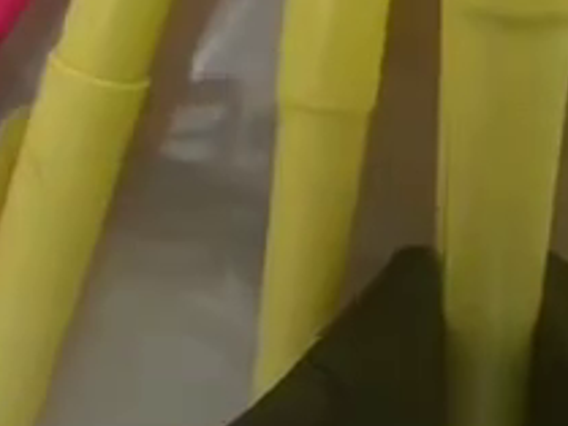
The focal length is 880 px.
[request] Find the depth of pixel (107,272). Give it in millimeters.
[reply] The depth is 129 millimeters.
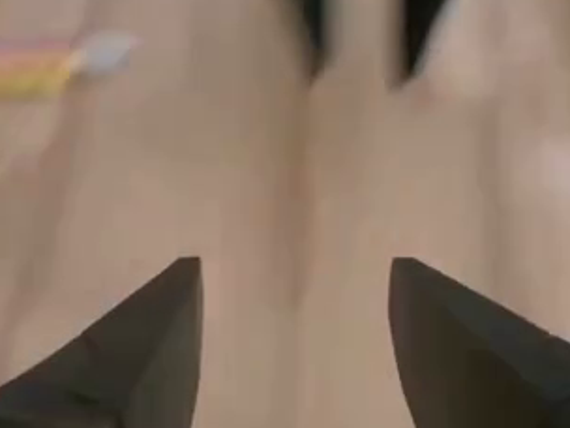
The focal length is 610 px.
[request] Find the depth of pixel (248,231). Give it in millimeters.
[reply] The depth is 320 millimeters.
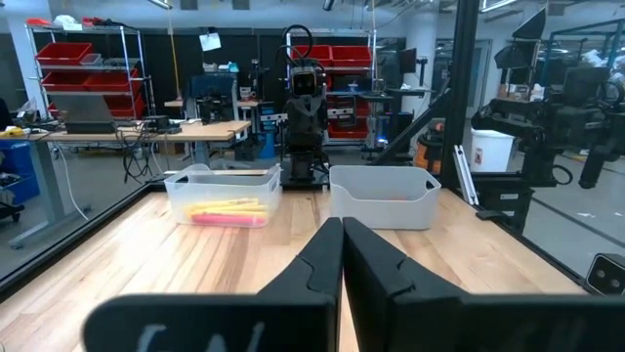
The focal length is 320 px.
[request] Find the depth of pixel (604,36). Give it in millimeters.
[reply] The depth is 3916 millimeters.
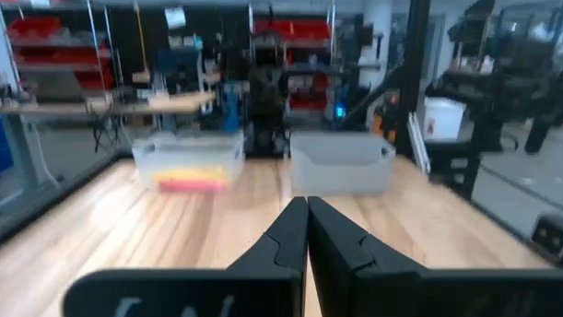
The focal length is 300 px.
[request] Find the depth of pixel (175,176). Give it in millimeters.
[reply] The depth is 564 millimeters.
